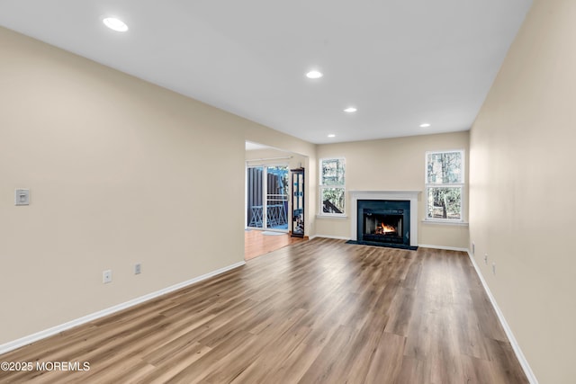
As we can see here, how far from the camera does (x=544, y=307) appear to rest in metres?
1.59

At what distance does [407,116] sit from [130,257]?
4.52 m

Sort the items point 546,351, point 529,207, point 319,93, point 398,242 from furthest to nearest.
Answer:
1. point 398,242
2. point 319,93
3. point 529,207
4. point 546,351

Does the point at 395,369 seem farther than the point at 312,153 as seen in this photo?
No

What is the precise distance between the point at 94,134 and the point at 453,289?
14.9 ft

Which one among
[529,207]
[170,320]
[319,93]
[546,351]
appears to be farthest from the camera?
[319,93]

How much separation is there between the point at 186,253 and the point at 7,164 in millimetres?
2022

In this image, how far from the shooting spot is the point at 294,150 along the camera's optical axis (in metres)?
6.34

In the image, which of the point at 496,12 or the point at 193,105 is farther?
the point at 193,105

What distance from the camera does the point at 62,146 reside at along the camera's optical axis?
2461 mm

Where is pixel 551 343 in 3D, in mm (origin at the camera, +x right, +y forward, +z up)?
(1483, 1515, -852)

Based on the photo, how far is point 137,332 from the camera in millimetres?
2430

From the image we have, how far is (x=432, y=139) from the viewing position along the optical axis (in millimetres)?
5922

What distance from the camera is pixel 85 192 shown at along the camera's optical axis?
2.62m

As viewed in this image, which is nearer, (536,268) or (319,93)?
(536,268)

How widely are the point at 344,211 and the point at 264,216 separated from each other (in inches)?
115

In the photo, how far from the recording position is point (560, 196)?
4.67ft

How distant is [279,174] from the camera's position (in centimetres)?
870

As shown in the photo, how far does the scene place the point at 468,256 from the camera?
5113mm

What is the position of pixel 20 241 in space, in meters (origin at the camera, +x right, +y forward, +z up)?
(-2.21, 2.22, -0.41)

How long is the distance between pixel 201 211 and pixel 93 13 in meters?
2.49

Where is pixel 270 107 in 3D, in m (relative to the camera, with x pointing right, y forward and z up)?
(-0.27, 4.08, 1.28)

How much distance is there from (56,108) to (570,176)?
3.69 meters
